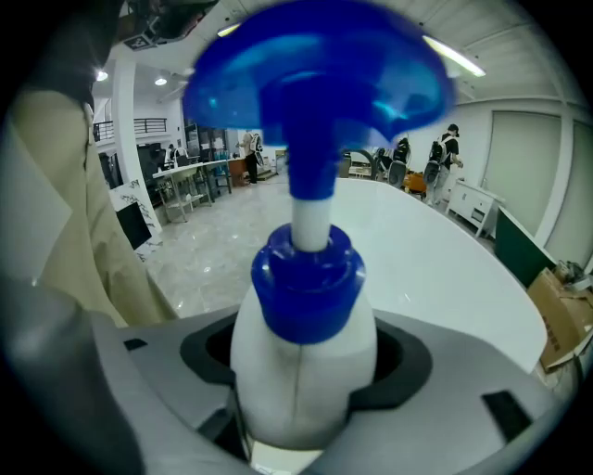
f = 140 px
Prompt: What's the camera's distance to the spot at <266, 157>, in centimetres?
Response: 566 cm.

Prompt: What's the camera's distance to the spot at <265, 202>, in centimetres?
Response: 259 cm.

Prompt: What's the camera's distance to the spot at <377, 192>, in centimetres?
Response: 110 cm.

